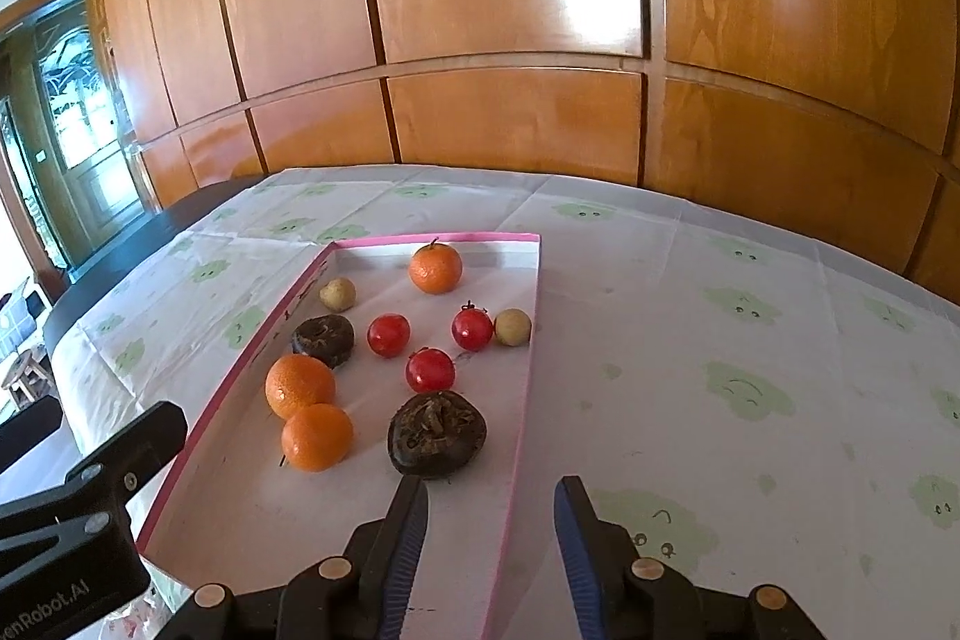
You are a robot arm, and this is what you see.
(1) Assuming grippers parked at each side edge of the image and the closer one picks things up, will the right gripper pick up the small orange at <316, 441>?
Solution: no
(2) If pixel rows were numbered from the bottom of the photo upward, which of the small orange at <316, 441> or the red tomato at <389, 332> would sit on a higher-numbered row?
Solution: the red tomato
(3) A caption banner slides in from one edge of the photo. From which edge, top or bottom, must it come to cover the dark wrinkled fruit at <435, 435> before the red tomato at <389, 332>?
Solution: bottom
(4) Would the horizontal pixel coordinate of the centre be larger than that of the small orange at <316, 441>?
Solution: yes
